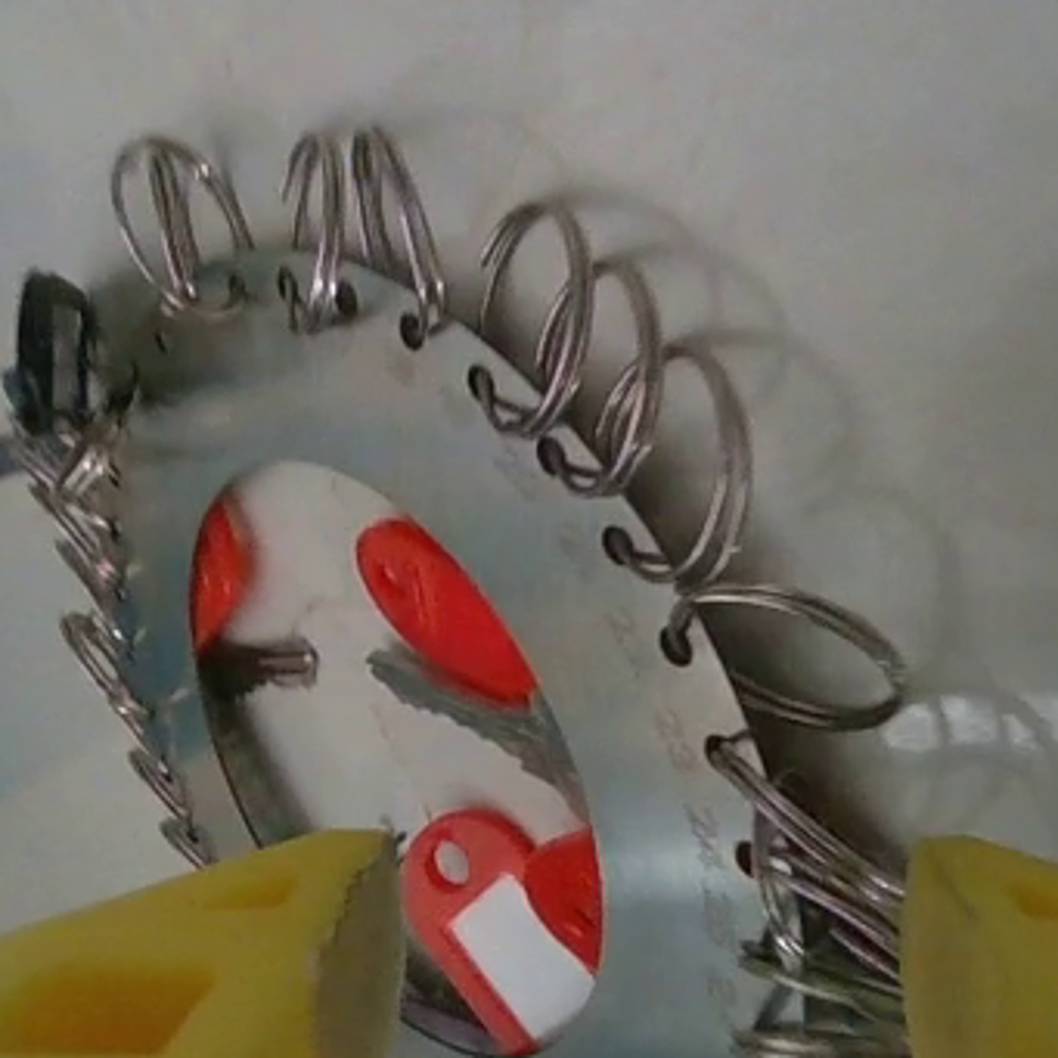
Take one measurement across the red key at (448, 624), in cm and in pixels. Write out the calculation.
Physical size: about 2.9 cm
Edges: (372, 529), (515, 708)
Apparent size = sqrt((515 - 372)^2 + (708 - 529)^2) = 229 px
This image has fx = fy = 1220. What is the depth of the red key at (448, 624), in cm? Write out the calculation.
Depth = focal length * physical size / apparent size = 1220 * 2.9 / 229 = 15.4 cm
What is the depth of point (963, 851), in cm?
8.5
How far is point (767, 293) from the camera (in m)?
0.108
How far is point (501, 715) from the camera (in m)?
0.154
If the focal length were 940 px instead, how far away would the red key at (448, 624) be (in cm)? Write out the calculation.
Depth = focal length * physical size / apparent size = 940 * 2.9 / 229 = 11.9 cm
